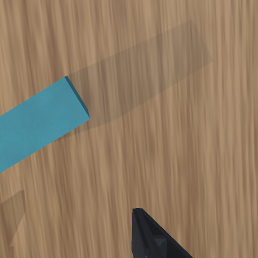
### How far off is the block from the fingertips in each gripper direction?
35 mm left, 12 mm up, 119 mm forward

